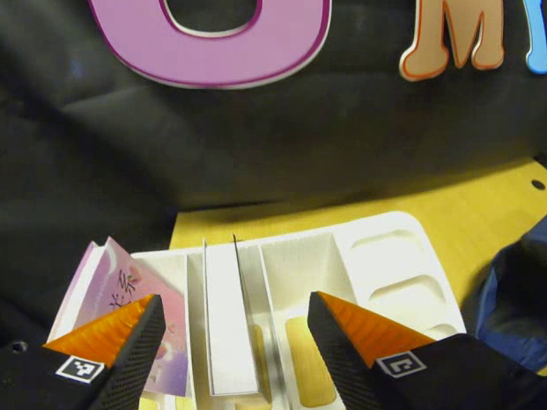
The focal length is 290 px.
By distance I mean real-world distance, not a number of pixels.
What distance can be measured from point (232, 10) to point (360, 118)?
0.253 metres

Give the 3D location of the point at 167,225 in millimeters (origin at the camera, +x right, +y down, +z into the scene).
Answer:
(-244, 59, 624)

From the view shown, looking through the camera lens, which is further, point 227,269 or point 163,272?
point 163,272

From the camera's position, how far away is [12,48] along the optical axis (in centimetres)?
20.1

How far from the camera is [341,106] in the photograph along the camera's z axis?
0.372 meters

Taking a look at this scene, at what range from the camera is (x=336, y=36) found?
0.285m

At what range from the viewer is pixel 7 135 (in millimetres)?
277

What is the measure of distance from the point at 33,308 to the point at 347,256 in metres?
0.539

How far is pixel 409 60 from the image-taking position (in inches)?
12.38

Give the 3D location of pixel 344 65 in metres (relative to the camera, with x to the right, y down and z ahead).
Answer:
(0.100, -0.201, 0.318)

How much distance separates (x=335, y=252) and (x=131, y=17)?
39.6 centimetres

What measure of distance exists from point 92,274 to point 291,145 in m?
0.338

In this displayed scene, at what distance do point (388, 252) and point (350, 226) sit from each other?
56 millimetres

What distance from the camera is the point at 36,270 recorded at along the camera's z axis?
14.07 inches

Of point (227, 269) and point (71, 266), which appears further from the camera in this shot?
point (71, 266)

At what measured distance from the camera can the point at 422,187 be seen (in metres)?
0.602

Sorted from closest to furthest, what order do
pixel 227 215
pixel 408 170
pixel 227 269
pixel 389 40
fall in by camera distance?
1. pixel 227 269
2. pixel 389 40
3. pixel 408 170
4. pixel 227 215

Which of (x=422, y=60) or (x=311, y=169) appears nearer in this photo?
(x=422, y=60)

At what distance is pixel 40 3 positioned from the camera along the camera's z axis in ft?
0.558

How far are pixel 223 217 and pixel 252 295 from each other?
1.046 feet

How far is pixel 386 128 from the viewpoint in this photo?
1.383 ft

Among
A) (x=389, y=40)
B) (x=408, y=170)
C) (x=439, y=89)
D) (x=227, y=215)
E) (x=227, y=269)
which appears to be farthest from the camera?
(x=227, y=215)

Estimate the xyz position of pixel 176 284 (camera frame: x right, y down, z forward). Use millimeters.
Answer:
(-113, 112, 314)
